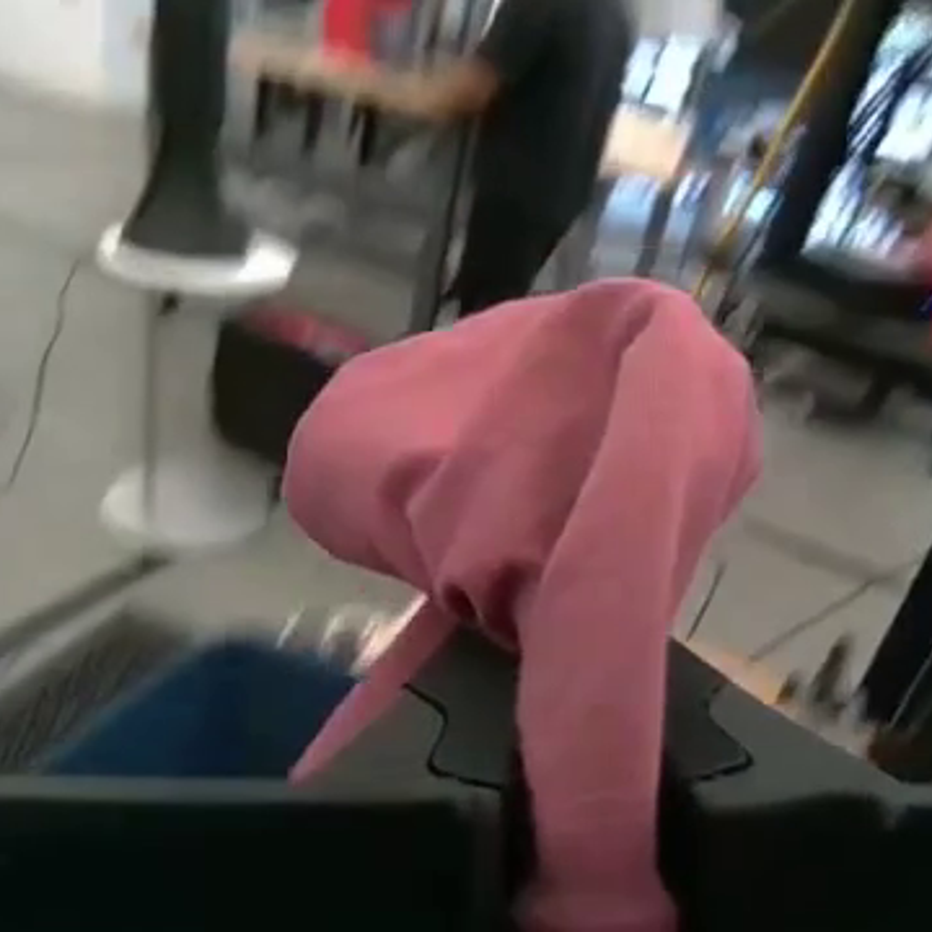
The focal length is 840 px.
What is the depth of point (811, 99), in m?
0.881
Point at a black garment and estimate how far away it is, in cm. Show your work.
Location: (560, 42)
Edges: (486, 111), (613, 114)
Apparent span = sqrt((613 - 486)^2 + (114 - 111)^2) = 127 px
Actual span: about 34.5 cm
Distance = focal length * actual span / apparent span = 840 * 34.5 / 127 = 228.2 cm
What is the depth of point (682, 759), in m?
0.062
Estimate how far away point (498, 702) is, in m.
0.071
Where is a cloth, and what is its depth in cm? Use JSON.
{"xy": [524, 462], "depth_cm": 8.9}
